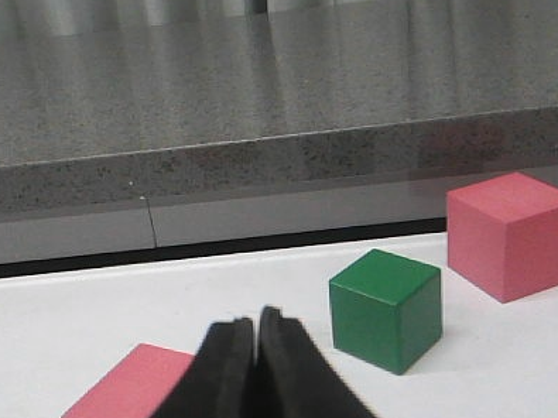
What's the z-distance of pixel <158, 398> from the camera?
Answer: 12 in.
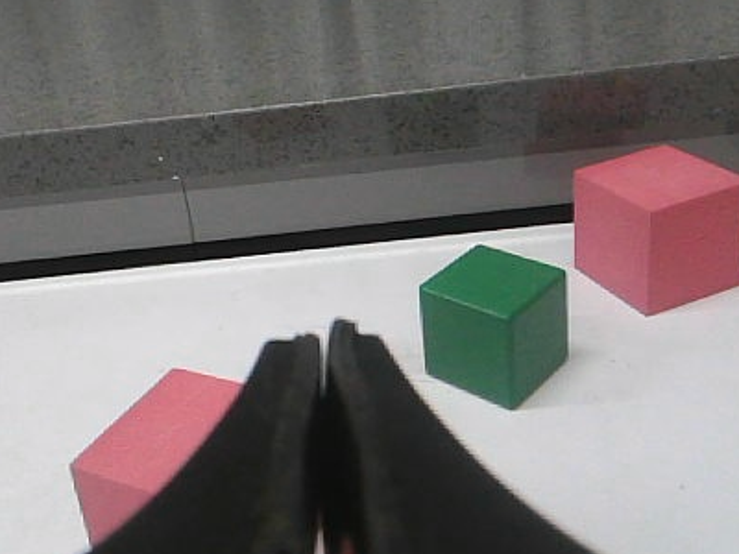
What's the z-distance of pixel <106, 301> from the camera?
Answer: 21 in.
